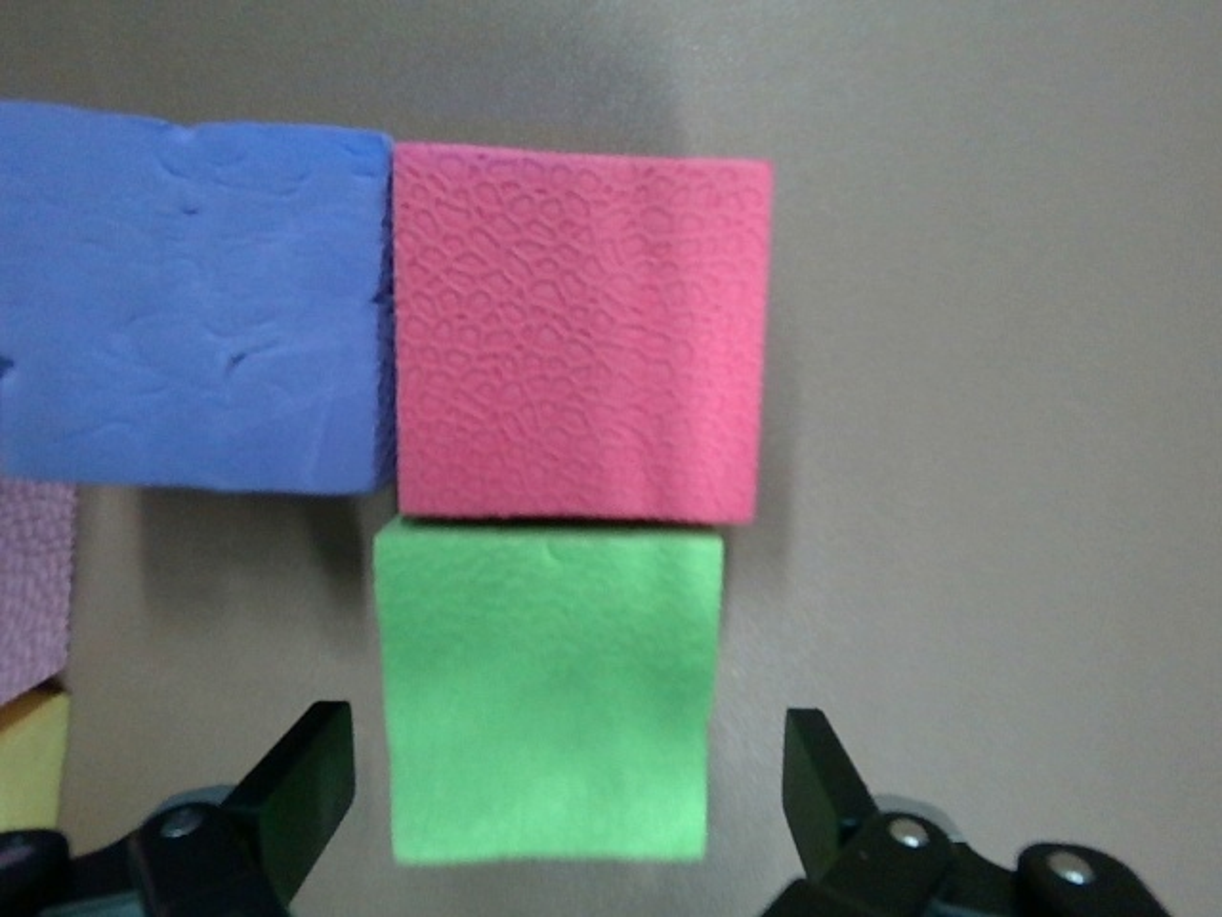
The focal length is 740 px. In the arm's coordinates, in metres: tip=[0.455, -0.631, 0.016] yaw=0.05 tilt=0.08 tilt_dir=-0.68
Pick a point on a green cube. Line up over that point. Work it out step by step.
Green cube: pixel (548, 694)
Spot straight below the gripper: (570, 746)
Offset right in the image ≈ -0.003 m
Offset up in the image ≈ 0.025 m
Image right, in the arm's axes = (cos(yaw), sin(yaw)) = (cos(0.05), sin(0.05)) = (0.999, 0.050)
Image up, in the arm's axes = (-sin(yaw), cos(yaw)) = (-0.050, 0.999)
Move = offset right × image right + offset up × image up = -0.003 × (0.999, 0.050) + 0.025 × (-0.050, 0.999) = (-0.004, 0.025) m
Target = tip + move = (0.455, -0.631) + (-0.004, 0.025) = (0.451, -0.606) m
Distance to move = √((-0.004)² + 0.025²) = 0.025 m
Lined up to begin with (within 0.02 m)? 0.025 ≥ 0.02, so no
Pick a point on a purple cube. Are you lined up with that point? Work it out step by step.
Purple cube: pixel (31, 581)
Spot straight below the gripper: (570, 746)
Offset right in the image ≈ -0.119 m
Offset up in the image ≈ 0.039 m
Image right, in the arm's axes = (cos(yaw), sin(yaw)) = (cos(0.05), sin(0.05)) = (0.999, 0.050)
Image up, in the arm's axes = (-sin(yaw), cos(yaw)) = (-0.050, 0.999)
Move = offset right × image right + offset up × image up = -0.119 × (0.999, 0.050) + 0.039 × (-0.050, 0.999) = (-0.121, 0.033) m
Target = tip + move = (0.455, -0.631) + (-0.121, 0.033) = (0.334, -0.598) m
Distance to move = √((-0.121)² + 0.033²) = 0.125 m
Lined up (within 0.02 m)? 0.125 ≥ 0.02, so no
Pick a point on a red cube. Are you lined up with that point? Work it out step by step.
Red cube: pixel (583, 342)
Spot straight below the gripper: (570, 746)
Offset right in the image ≈ 0.004 m
Offset up in the image ≈ 0.087 m
Image right, in the arm's axes = (cos(yaw), sin(yaw)) = (cos(0.05), sin(0.05)) = (0.999, 0.050)
Image up, in the arm's axes = (-sin(yaw), cos(yaw)) = (-0.050, 0.999)
Move = offset right × image right + offset up × image up = 0.004 × (0.999, 0.050) + 0.087 × (-0.050, 0.999) = (0.000, 0.087) m
Target = tip + move = (0.455, -0.631) + (0.000, 0.087) = (0.455, -0.544) m
Distance to move = √(0.000² + 0.087²) = 0.087 m
Lined up (within 0.02 m)? 0.087 ≥ 0.02, so no
